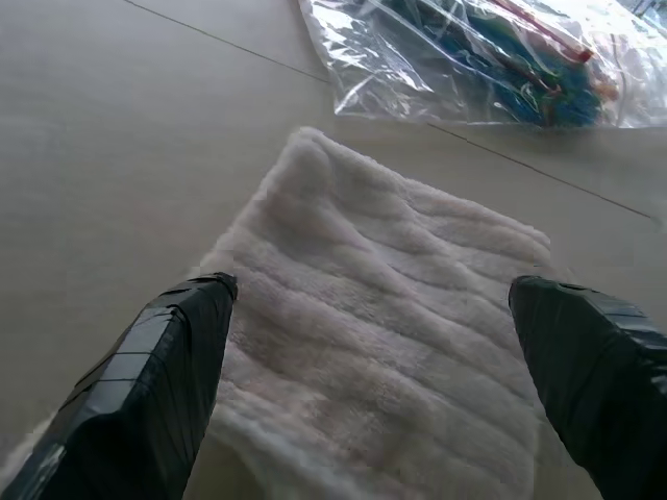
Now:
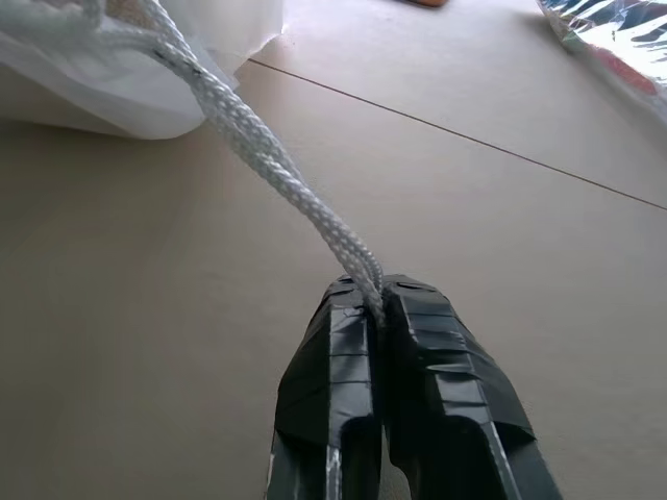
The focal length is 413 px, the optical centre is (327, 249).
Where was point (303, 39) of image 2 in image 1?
out of view
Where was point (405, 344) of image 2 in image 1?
on the gripper
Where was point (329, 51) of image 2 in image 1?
out of view
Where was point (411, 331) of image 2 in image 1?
on the gripper
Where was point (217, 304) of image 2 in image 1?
out of view
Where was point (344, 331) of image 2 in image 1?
on the gripper
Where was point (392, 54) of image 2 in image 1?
out of view
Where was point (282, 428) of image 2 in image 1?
on the gripper
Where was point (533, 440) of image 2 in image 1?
on the gripper
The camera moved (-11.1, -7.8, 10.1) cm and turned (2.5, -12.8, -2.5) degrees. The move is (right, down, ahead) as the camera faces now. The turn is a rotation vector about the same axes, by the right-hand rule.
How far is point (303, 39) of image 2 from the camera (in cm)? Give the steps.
Same point in image 1: out of view, so can't triangulate
Depth ≈ 27.3 cm
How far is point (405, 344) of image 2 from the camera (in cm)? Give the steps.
Same point in image 1: it moves with the camera, so can't triangulate
Depth ≈ 6.8 cm
